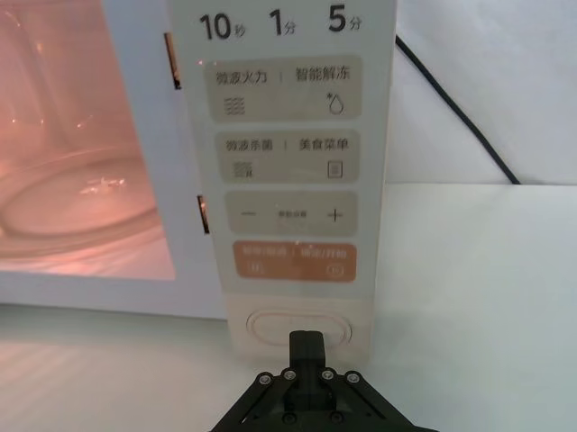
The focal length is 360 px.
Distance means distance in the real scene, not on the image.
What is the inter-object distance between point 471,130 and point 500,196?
8.4cm

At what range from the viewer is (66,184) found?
383mm

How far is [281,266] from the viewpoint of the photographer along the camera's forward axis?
17.4cm

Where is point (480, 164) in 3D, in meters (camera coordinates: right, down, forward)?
(0.229, -0.070, 0.426)

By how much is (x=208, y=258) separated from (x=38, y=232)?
0.662 ft

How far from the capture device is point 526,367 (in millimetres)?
212

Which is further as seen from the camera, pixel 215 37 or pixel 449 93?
pixel 449 93

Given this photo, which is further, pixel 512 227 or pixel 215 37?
pixel 512 227

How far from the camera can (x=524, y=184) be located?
0.427 metres

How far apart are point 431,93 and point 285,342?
32.9 centimetres

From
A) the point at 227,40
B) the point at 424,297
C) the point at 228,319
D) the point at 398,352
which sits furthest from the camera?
the point at 424,297

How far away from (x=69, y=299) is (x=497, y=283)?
327 millimetres

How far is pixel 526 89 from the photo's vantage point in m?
0.370

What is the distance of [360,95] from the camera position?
12.9 centimetres

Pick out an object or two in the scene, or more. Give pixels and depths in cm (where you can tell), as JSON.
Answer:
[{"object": "cream pill-shaped button", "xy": [293, 327]}, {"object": "orange key", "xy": [295, 262], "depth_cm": 17.1}, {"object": "black cable", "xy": [449, 100]}]

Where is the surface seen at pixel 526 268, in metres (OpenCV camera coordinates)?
(0.195, 0.039, 0.292)

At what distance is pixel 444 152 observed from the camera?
1.405ft

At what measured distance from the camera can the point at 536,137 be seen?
39.4 centimetres
